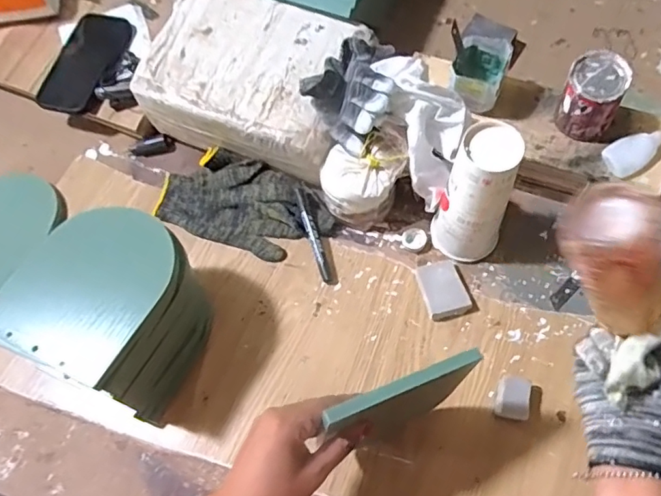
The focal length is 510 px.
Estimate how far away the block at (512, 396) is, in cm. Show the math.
Opposite edges: (512, 375), (512, 420)
Real size ≈ 5.0 cm
Size in pixels = 420 - 375 = 45 px
Distance from the camera = focal length × real size / size in pixels = 510 × 5.0 / 45 = 56.7 cm
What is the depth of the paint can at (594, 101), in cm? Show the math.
Opposite edges: (612, 51), (569, 138)
Real size ≈ 11.1 cm
Size in pixels = √((612 - 569)² + (138 - 51)²) = 97 px
Distance from the camera = focal length × real size / size in pixels = 510 × 11.1 / 97 = 58.4 cm
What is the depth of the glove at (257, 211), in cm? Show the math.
Opposite edges: (168, 178), (330, 235)
Real size ≈ 22.4 cm
Size in pixels = √((330 - 168)² + (235 - 178)²) = 172 px
Distance from the camera = focal length × real size / size in pixels = 510 × 22.4 / 172 = 66.4 cm
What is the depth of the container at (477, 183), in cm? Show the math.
Opposite edges: (504, 123), (453, 261)
Real size ≈ 16.9 cm
Size in pixels = √((504 - 453)² + (261 - 123)²) = 147 px
Distance from the camera = focal length × real size / size in pixels = 510 × 16.9 / 147 = 58.6 cm
